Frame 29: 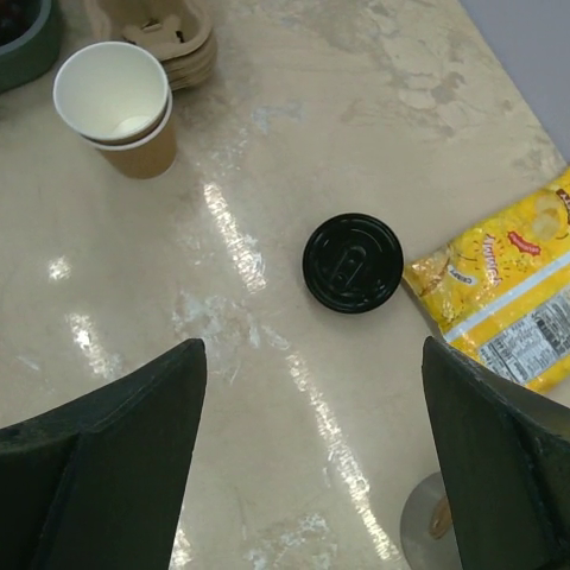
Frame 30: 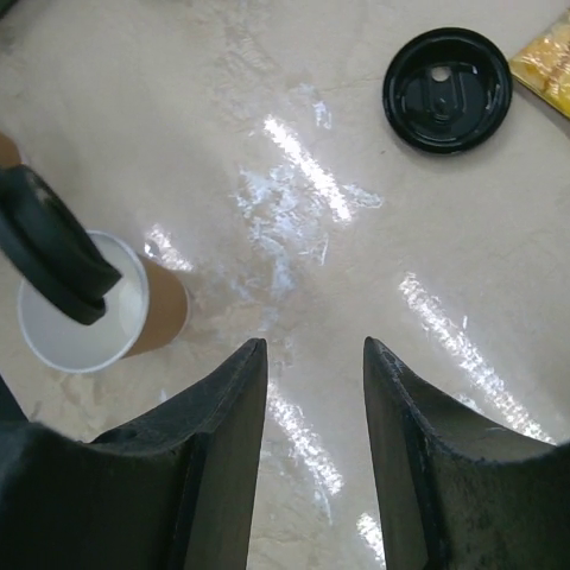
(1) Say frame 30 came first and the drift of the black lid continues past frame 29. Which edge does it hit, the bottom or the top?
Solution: The bottom.
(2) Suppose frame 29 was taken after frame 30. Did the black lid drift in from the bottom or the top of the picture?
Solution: The top.
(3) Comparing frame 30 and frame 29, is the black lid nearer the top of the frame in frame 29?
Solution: No.
